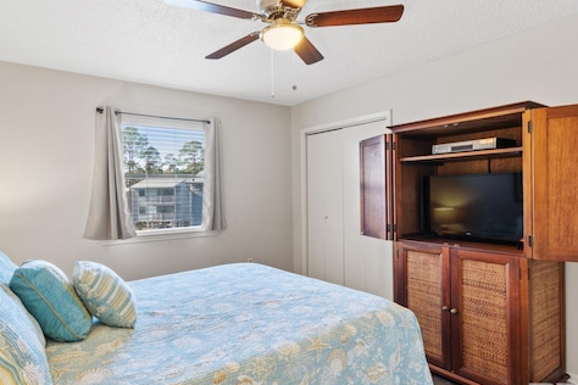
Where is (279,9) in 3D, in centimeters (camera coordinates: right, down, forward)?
(-6, -98, 199)

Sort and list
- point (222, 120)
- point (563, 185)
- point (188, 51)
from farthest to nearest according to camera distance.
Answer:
point (222, 120) > point (188, 51) > point (563, 185)

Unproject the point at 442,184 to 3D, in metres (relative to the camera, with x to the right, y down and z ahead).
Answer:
(1.23, -0.06, 3.08)

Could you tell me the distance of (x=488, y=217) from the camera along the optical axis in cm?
276

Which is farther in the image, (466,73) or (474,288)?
(466,73)

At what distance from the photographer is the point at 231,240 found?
14.2ft

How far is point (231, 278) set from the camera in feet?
8.74

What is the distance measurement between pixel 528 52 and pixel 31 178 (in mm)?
4139

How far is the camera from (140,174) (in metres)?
3.73

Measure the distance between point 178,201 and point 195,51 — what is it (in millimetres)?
1686

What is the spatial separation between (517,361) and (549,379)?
427 millimetres

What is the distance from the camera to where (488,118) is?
253 centimetres

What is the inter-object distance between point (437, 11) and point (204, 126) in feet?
8.37

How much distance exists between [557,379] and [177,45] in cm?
361

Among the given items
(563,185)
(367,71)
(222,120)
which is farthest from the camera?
(222,120)

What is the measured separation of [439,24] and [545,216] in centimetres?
145

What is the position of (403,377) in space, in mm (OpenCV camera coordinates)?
(558, 916, 1829)

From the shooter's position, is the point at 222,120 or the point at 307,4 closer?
the point at 307,4

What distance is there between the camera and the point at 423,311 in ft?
9.30

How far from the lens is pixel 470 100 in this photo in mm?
3185

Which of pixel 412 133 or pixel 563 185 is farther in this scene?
pixel 412 133

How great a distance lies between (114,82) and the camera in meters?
3.56

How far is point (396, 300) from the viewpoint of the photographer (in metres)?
3.08
